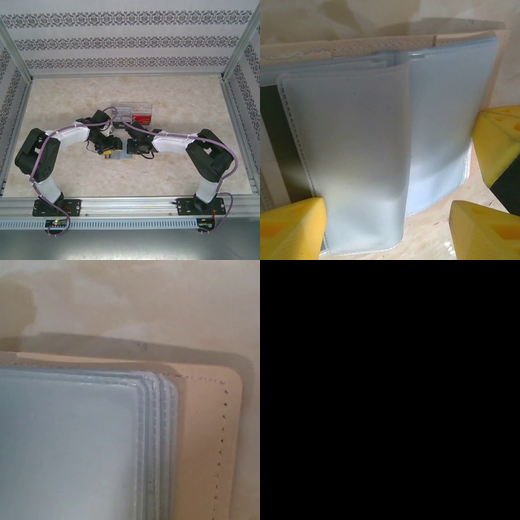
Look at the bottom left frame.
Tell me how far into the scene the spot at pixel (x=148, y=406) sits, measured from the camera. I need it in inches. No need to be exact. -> 3 in
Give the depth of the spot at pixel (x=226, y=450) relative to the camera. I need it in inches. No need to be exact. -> 3 in
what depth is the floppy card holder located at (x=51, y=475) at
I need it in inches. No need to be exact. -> 4 in
